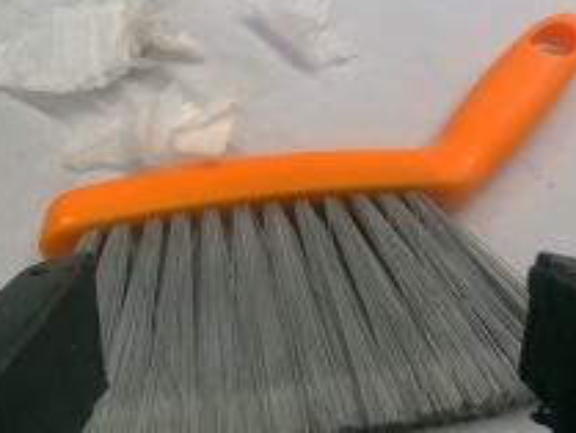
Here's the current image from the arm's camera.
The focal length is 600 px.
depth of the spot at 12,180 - 18.1 cm.
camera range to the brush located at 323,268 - 14.9 cm.
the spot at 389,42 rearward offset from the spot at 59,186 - 5.7 cm.
